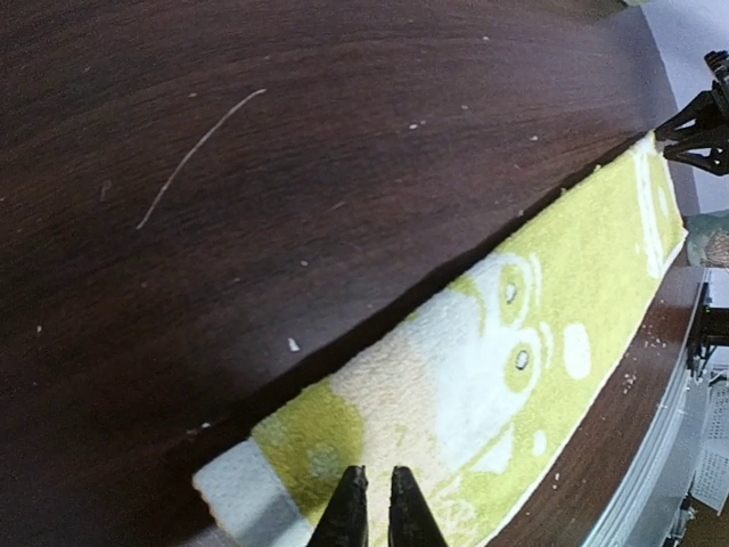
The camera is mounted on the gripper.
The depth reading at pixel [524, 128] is 18 centimeters.
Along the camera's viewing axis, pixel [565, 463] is 20 centimeters out.
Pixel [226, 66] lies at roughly 10 centimeters from the camera.
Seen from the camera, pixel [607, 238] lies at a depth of 22 centimeters.
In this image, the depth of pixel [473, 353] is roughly 14 centimeters.
